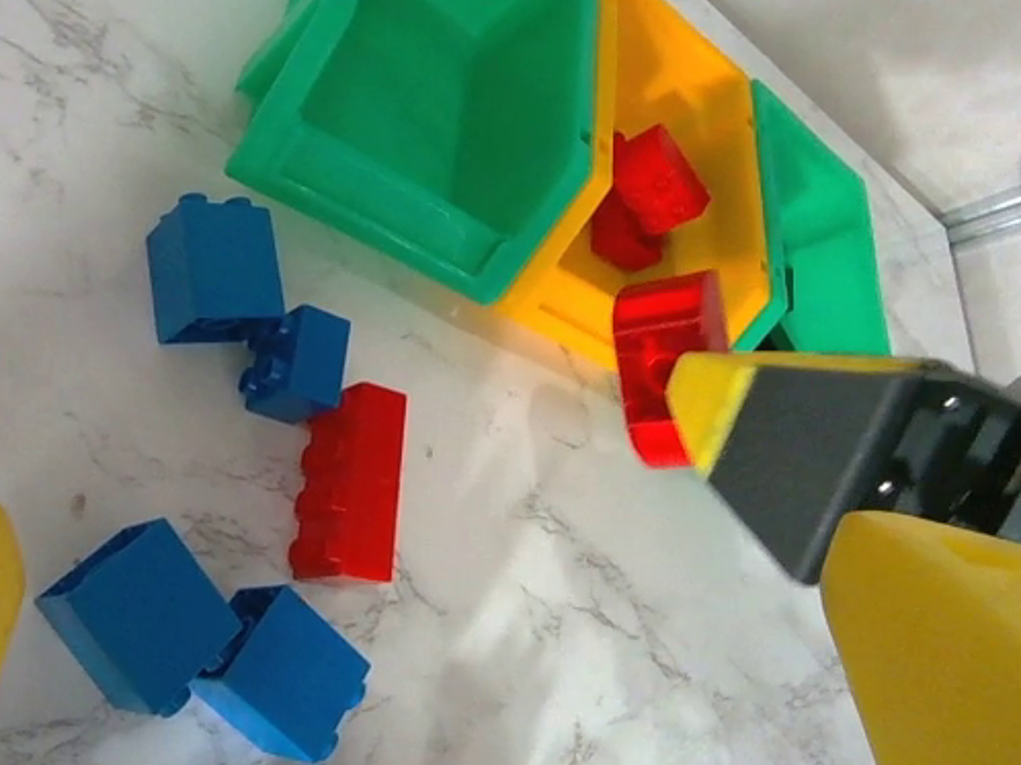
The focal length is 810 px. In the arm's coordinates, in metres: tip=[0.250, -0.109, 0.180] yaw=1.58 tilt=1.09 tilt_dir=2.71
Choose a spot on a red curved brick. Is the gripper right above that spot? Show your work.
Red curved brick: pixel (667, 359)
Going straight down, the gripper lands at: (60, 594)
Error right in the picture ≈ 0.142 m
Error up in the picture ≈ 0.072 m
Picture right, in the arm's axes = (cos(yaw), sin(yaw)) = (cos(1.58), sin(1.58)) = (-0.009, 1.000)
Picture up, in the arm's axes = (-sin(yaw), cos(yaw)) = (-1.000, -0.009)
Move = error right × picture right + error up × picture up = 0.142 × (-0.009, 1.000) + 0.072 × (-1.000, -0.009) = (-0.073, 0.141) m
Target = tip + move = (0.250, -0.109) + (-0.073, 0.141) = (0.177, 0.032) m
Length of the move = √((-0.073)² + 0.141²) = 0.159 m
Lined up (within 0.02 m)? 0.159 ≥ 0.02, so no
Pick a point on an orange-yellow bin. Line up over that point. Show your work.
Orange-yellow bin: pixel (683, 66)
Going straight down, the gripper lands at: (60, 594)
Error right in the picture ≈ 0.255 m
Error up in the picture ≈ 0.274 m
Picture right, in the arm's axes = (cos(yaw), sin(yaw)) = (cos(1.58), sin(1.58)) = (-0.009, 1.000)
Picture up, in the arm's axes = (-sin(yaw), cos(yaw)) = (-1.000, -0.009)
Move = error right × picture right + error up × picture up = 0.255 × (-0.009, 1.000) + 0.274 × (-1.000, -0.009) = (-0.276, 0.253) m
Target = tip + move = (0.250, -0.109) + (-0.276, 0.253) = (-0.026, 0.144) m
Length of the move = √((-0.276)² + 0.253²) = 0.374 m
Already lined up (within 0.02 m)? 0.374 ≥ 0.02, so no
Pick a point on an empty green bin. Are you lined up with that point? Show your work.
Empty green bin: pixel (447, 56)
Going straight down, the gripper lands at: (60, 594)
Error right in the picture ≈ 0.146 m
Error up in the picture ≈ 0.263 m
Picture right, in the arm's axes = (cos(yaw), sin(yaw)) = (cos(1.58), sin(1.58)) = (-0.009, 1.000)
Picture up, in the arm's axes = (-sin(yaw), cos(yaw)) = (-1.000, -0.009)
Move = error right × picture right + error up × picture up = 0.146 × (-0.009, 1.000) + 0.263 × (-1.000, -0.009) = (-0.264, 0.144) m
Target = tip + move = (0.250, -0.109) + (-0.264, 0.144) = (-0.014, 0.035) m
Length of the move = √((-0.264)² + 0.144²) = 0.301 m
Lined up (within 0.02 m)? 0.301 ≥ 0.02, so no
